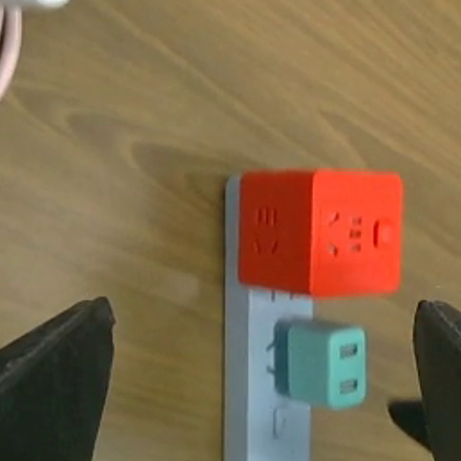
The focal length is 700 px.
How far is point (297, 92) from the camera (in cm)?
41.7
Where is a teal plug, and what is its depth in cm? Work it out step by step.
Pixel: (318, 358)
Edges: (320, 322), (320, 406)
Size in the image = 406 - 322 = 84 px
Actual size ≈ 4.2 cm
Distance = focal length * actual size / size in the image = 700 * 4.2 / 84 = 35.0 cm
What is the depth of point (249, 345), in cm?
36.7
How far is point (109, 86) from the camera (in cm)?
34.2
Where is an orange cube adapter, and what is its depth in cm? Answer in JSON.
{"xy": [318, 233], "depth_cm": 31.7}
